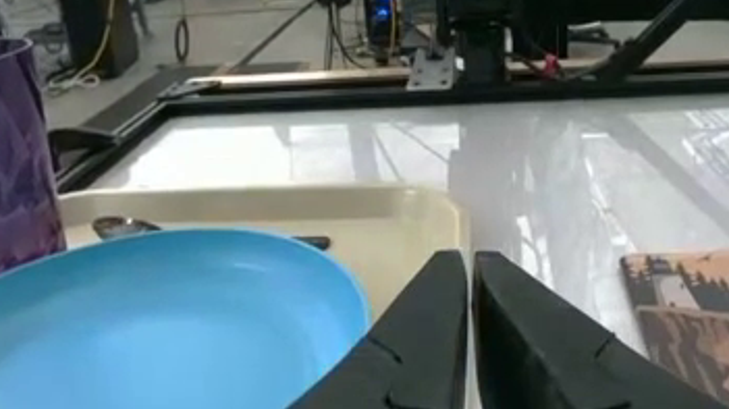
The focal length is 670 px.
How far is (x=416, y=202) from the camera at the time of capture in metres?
0.465

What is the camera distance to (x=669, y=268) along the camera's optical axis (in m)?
0.387

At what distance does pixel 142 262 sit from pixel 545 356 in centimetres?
38.6

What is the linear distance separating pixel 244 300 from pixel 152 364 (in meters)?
0.059

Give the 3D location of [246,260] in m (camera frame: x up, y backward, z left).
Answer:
(-0.033, -0.413, 0.070)

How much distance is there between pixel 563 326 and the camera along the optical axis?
0.076 meters

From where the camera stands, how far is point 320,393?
0.063 metres

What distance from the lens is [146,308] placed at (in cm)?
39.0

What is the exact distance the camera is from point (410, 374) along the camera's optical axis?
0.067 metres

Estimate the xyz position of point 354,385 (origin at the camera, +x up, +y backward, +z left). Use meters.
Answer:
(-0.017, -0.065, 0.001)

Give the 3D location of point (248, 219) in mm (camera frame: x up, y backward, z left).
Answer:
(-10, -489, 82)

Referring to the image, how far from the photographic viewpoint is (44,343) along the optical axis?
37.7cm

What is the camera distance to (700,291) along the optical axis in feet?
1.203

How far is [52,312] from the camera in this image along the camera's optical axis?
0.397 meters

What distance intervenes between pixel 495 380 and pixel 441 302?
0.012 metres

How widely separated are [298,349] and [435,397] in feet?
0.977
